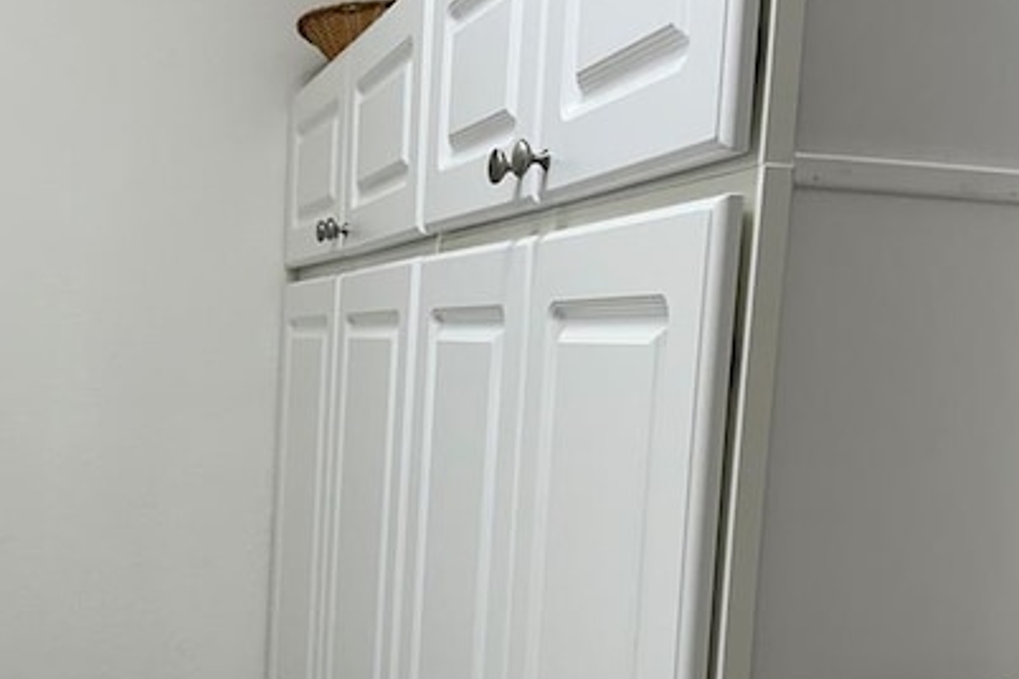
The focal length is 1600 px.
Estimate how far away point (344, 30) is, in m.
2.295
